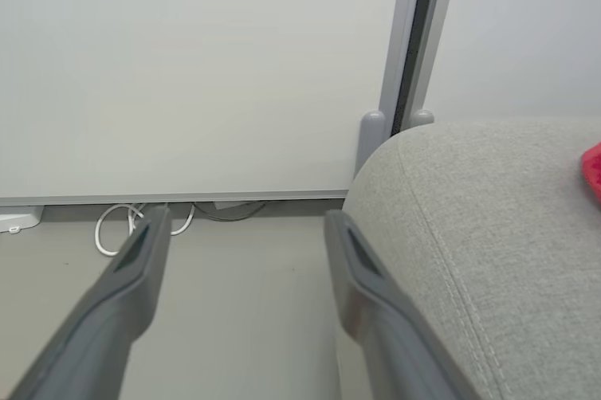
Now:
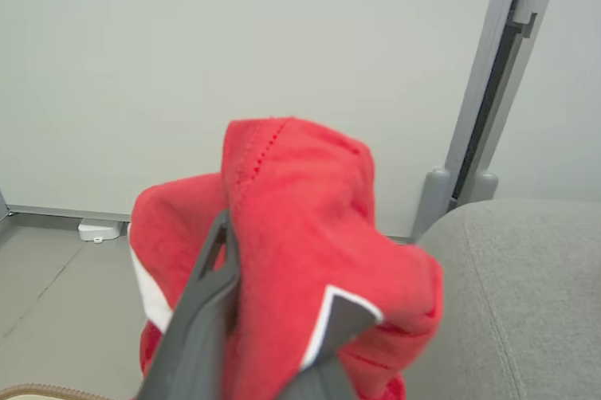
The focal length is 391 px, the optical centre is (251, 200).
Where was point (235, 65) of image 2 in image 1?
[139, 8]
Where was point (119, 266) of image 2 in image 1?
[40, 255]
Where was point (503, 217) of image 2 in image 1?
[438, 136]
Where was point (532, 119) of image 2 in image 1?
[463, 48]
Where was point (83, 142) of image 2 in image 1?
out of view
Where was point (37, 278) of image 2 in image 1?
out of view
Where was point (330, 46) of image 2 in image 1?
out of view
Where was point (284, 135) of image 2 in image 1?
moved
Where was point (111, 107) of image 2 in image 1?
[2, 71]
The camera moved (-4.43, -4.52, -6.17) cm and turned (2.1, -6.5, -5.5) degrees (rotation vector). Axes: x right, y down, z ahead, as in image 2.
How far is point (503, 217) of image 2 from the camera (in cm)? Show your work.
Match in image 1: (438, 136)
Lens distortion: small
With the camera's turn undone = (438, 136) rotated by (-2.1, 6.5, 5.5) degrees = (500, 168)
Disparity in y = 168 - 217 = -49 px
Pixels from centre = 168 - 200 = -32 px
Depth = (focal length * move down - pixels from centre * move ahead) / disparity = (391 * (-4.52) - (-32) * (-6.17)) / (-49) = (-1767.32 - 197.44) / (-49) = -1964.76 / (-49) = 40.1 cm
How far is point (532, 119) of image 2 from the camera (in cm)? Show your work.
Match in image 1: (463, 48)
Lens distortion: too large to triangulate
Depth by eye: about 61.3 cm
